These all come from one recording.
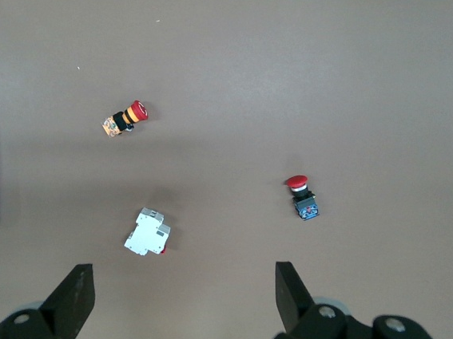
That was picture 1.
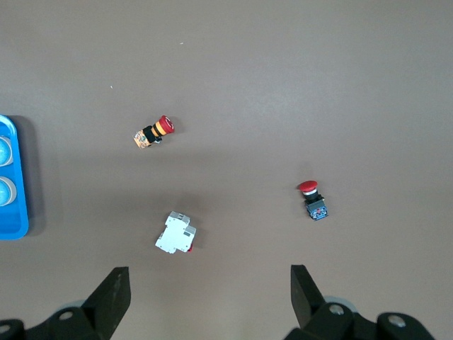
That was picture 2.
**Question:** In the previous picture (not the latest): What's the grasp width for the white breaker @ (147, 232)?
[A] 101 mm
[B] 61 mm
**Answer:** B

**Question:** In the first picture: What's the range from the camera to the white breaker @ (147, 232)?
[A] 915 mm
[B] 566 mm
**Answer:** B

